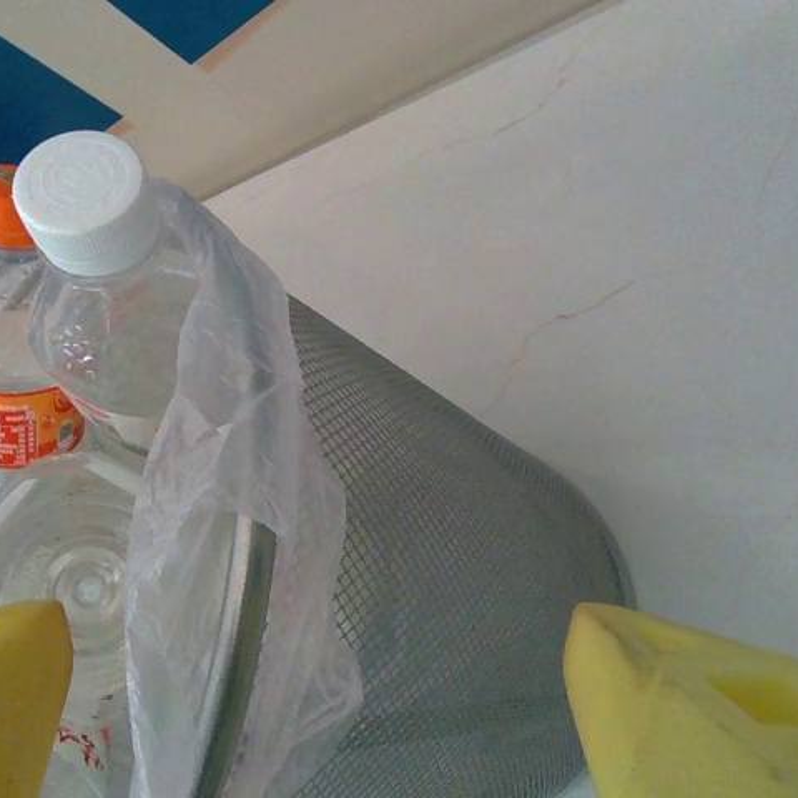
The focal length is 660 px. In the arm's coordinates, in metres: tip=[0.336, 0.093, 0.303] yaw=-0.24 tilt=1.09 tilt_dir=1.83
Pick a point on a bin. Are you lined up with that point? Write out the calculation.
Bin: at (446, 549)
Where the gripper would land if lowered straight down: (762, 677)
Offset right in the picture ≈ -0.041 m
Offset up in the picture ≈ 0.033 m
Picture right, in the arm's axes = (cos(yaw), sin(yaw)) = (cos(-0.24), sin(-0.24)) = (0.971, -0.238)
Picture up, in the arm's axes = (-sin(yaw), cos(yaw)) = (0.238, 0.971)
Move = offset right × picture right + offset up × picture up = -0.041 × (0.971, -0.238) + 0.033 × (0.238, 0.971) = (-0.032, 0.042) m
Target = tip + move = (0.336, 0.093) + (-0.032, 0.042) = (0.304, 0.135) m
Length of the move = √((-0.032)² + 0.042²) = 0.053 m
Lined up (within 0.02 m)? 0.053 ≥ 0.02, so no
